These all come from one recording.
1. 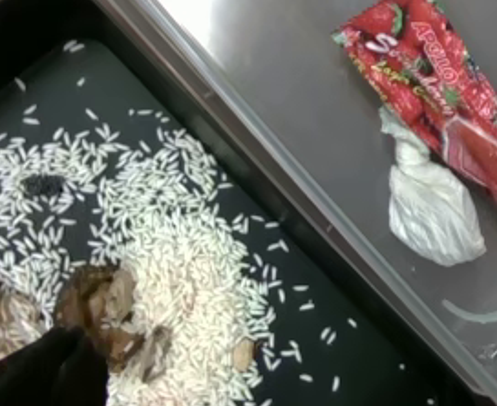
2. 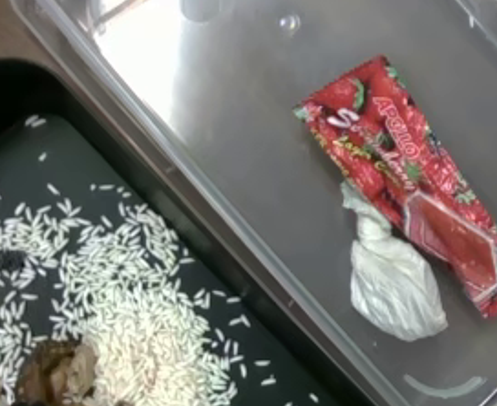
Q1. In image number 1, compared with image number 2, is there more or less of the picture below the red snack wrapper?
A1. more

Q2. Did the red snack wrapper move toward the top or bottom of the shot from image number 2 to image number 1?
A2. top

